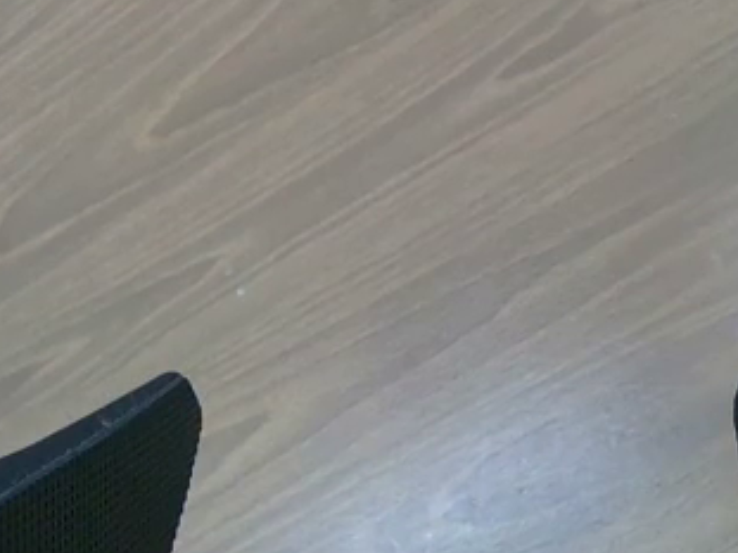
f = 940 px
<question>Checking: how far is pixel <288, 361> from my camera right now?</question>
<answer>Approximately 39 centimetres</answer>
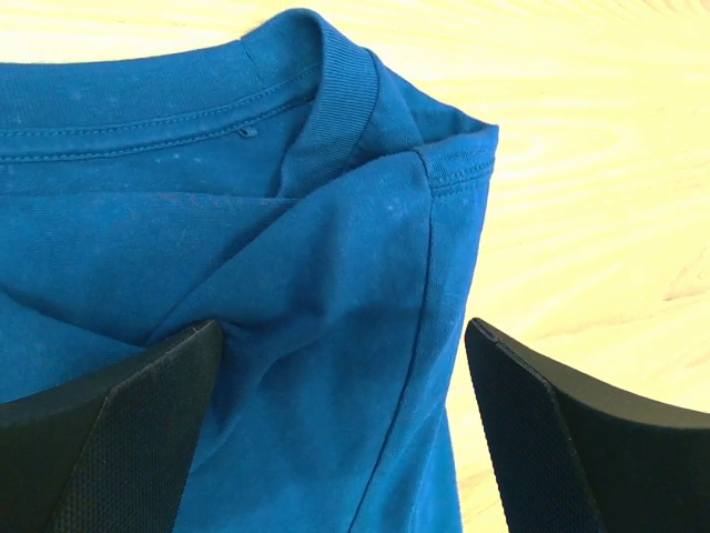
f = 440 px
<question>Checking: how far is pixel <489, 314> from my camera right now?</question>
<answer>Approximately 21 centimetres</answer>
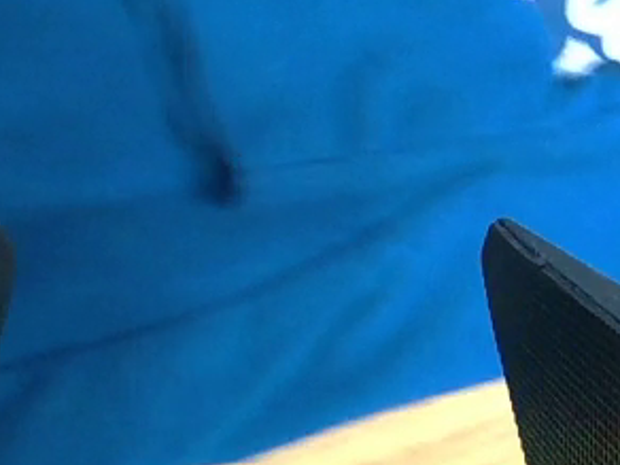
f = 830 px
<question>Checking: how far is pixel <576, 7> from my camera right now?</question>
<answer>Approximately 24 centimetres</answer>
